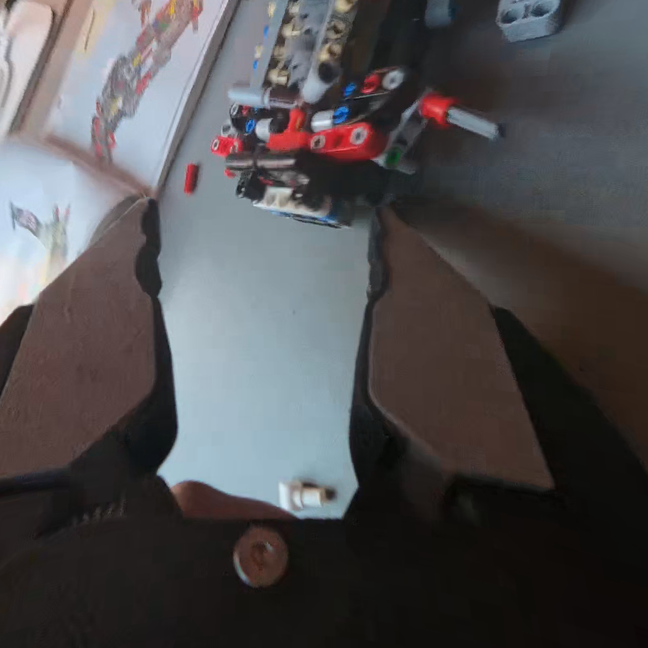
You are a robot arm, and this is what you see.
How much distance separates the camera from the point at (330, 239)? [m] About 0.164 metres from the camera.
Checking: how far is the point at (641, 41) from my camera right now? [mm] Looks like 116 millimetres.
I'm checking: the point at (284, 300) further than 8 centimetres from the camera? Yes.
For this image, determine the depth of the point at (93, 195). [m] 0.221 metres or so.
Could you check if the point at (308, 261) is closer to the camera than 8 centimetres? No.
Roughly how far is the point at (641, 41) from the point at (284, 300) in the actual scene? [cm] Somewhere around 13.1 centimetres.
